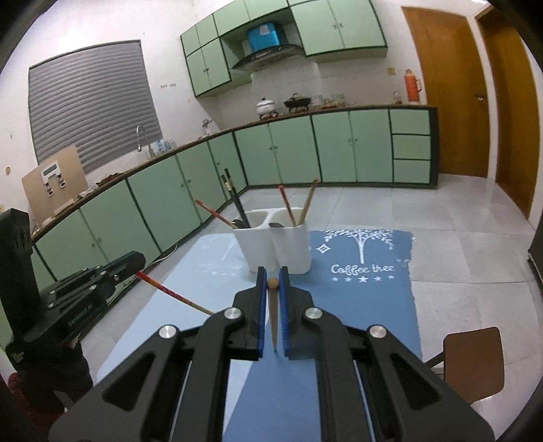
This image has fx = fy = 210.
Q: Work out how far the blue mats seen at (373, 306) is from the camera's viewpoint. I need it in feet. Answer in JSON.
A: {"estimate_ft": 1.0}
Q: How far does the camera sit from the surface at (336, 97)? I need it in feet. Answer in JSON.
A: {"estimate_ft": 5.3}
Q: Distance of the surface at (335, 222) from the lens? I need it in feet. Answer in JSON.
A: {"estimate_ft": 4.9}
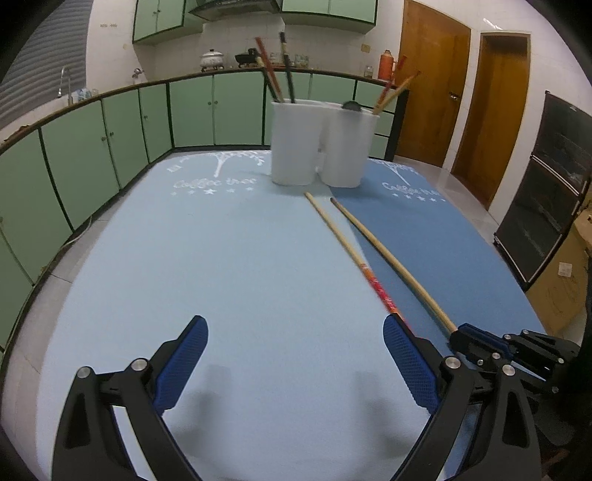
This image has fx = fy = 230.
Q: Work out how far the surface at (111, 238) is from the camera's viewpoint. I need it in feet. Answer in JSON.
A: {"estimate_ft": 0.7}
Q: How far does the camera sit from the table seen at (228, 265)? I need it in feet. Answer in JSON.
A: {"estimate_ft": 0.7}
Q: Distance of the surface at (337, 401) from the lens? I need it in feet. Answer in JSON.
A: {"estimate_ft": 0.4}
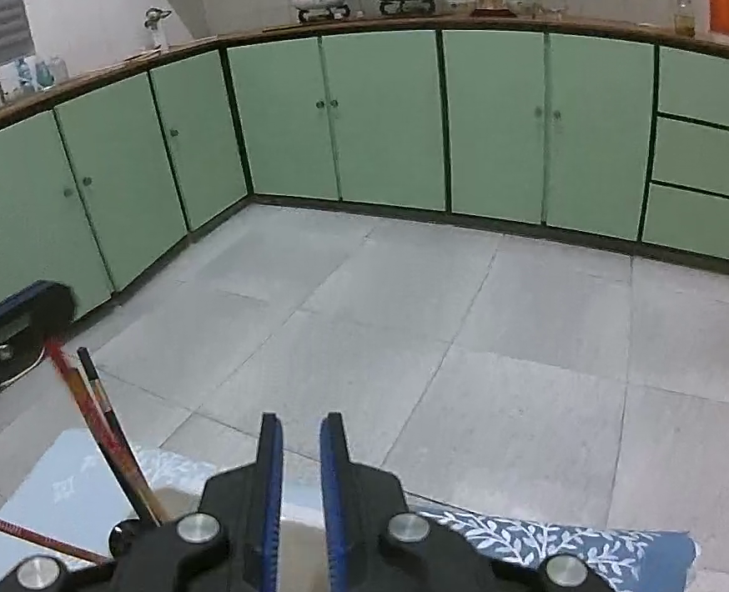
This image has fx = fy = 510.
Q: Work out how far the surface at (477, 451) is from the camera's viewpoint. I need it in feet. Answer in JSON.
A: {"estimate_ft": 3.5}
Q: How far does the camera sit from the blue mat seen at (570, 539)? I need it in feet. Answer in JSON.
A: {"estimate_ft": 1.2}
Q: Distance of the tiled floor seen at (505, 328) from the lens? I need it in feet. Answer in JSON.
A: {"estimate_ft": 4.6}
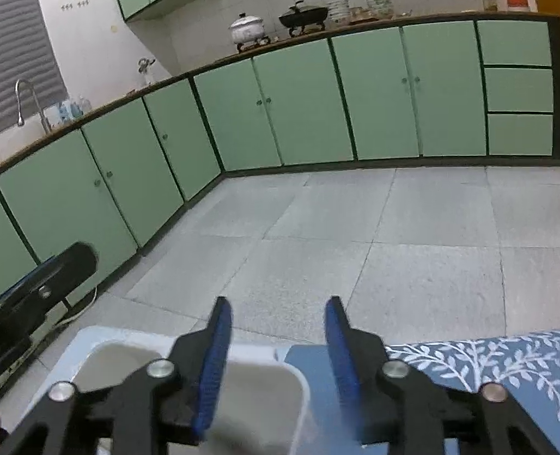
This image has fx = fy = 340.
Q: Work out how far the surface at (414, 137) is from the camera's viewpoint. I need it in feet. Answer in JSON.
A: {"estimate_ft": 5.2}
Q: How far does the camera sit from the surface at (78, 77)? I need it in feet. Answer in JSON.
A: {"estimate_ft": 5.7}
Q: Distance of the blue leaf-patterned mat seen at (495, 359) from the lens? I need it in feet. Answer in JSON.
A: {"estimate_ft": 0.7}
